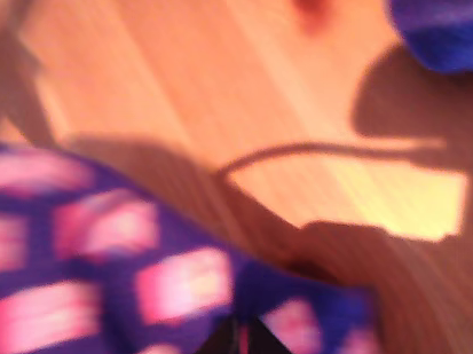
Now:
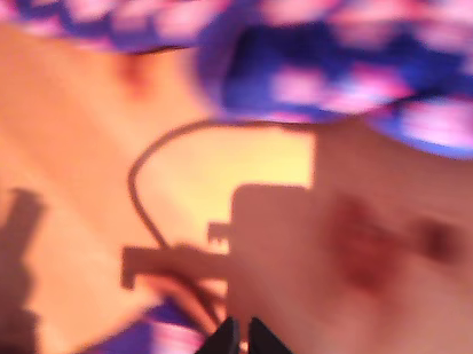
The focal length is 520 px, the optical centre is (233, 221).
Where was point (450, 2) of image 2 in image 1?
out of view
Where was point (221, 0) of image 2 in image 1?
out of view
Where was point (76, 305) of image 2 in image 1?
hidden
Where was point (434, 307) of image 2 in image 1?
out of view
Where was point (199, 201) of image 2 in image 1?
[372, 182]
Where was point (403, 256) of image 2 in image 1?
out of view
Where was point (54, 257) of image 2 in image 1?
hidden
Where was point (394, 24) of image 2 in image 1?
out of view
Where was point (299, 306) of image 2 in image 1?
out of view
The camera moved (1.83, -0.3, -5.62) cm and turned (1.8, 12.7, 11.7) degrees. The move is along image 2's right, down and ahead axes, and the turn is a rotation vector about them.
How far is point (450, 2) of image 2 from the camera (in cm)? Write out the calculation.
Same point in image 1: out of view, so can't triangulate
Depth by eye ≈ 16.3 cm
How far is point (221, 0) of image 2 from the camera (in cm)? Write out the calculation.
Same point in image 1: out of view, so can't triangulate
Depth by eye ≈ 19.1 cm
